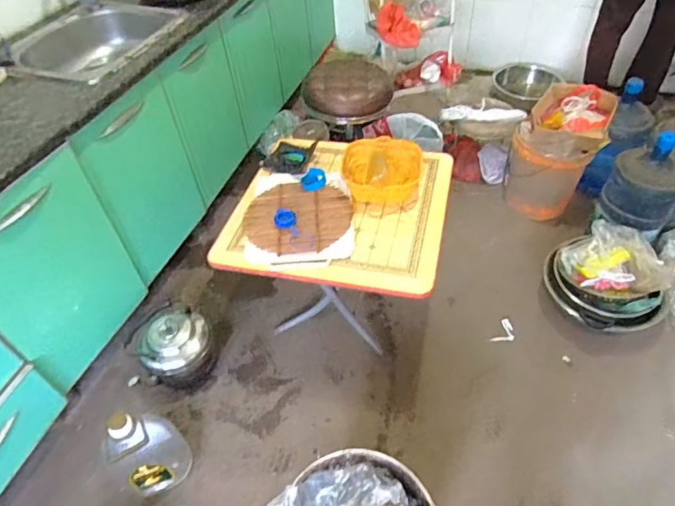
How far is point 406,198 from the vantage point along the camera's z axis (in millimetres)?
1406

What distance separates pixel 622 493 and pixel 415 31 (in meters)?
1.810

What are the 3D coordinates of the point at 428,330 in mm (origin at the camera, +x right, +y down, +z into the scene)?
(301, 257, 1575)

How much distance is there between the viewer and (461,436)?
4.476 ft

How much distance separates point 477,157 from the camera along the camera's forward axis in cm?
214.1

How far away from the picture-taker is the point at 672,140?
1547mm

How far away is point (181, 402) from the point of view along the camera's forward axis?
4.889 feet

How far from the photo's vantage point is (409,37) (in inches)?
79.12

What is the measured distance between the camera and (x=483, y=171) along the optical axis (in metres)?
2.137

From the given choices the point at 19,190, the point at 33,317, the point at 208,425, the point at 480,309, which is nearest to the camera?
the point at 19,190

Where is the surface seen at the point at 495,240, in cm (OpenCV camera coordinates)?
(65.5, -5.2, 196.1)

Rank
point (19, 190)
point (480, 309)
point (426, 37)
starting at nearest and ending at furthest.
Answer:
point (19, 190), point (480, 309), point (426, 37)

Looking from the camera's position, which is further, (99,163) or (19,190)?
(99,163)

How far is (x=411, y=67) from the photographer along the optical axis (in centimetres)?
233.1

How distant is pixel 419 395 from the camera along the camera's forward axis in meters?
1.429

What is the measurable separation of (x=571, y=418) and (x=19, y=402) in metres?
1.514

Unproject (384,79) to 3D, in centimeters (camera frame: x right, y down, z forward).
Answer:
(16.9, -62.2, 172.1)

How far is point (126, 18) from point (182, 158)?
53.8 centimetres

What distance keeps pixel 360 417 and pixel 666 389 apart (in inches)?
37.29

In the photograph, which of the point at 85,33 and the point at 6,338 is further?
the point at 85,33

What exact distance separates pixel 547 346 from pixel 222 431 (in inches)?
41.30

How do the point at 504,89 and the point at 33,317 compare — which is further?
the point at 504,89

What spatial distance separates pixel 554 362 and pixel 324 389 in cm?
74.0
